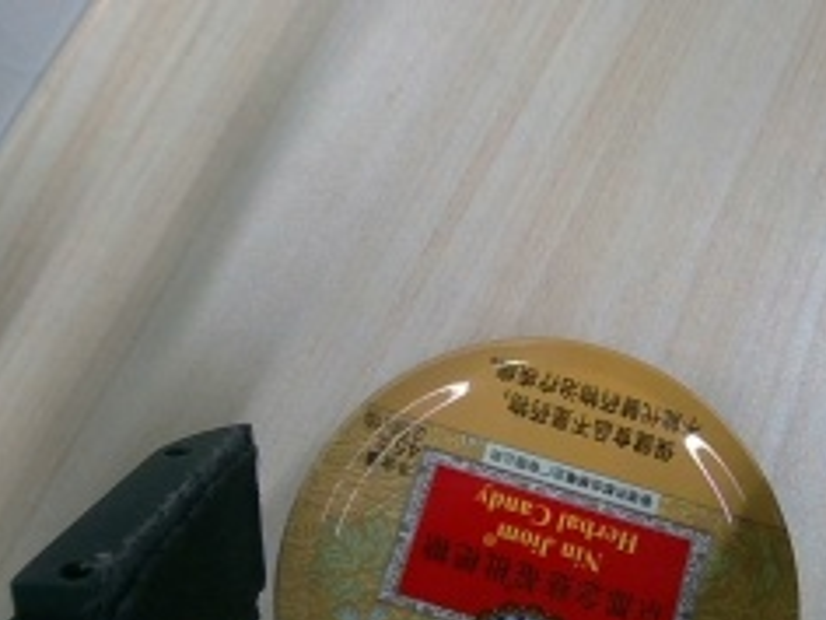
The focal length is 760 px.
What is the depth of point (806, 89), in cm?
14.5
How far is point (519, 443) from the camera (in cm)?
10.4
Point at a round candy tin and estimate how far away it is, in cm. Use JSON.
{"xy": [533, 586], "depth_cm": 10.0}
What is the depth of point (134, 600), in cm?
6.4
